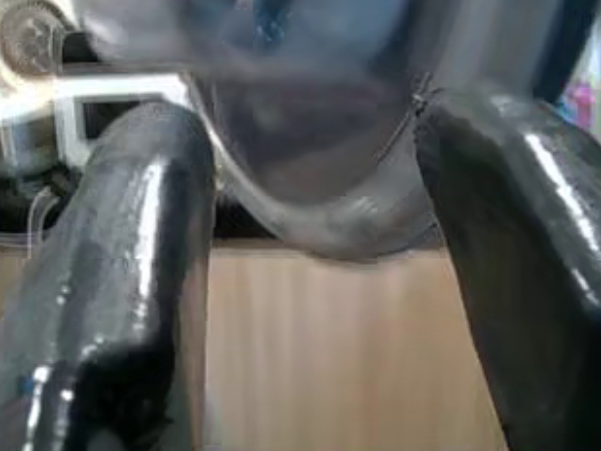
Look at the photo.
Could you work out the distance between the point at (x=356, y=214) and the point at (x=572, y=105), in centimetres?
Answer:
about 11.7 centimetres
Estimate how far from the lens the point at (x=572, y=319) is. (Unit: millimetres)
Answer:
about 64 millimetres
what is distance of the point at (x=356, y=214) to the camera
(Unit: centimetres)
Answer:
about 36.4 centimetres
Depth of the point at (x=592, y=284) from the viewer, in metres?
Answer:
about 0.063 metres
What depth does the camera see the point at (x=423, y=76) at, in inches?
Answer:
about 12.5 inches
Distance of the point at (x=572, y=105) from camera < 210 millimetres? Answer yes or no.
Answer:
no
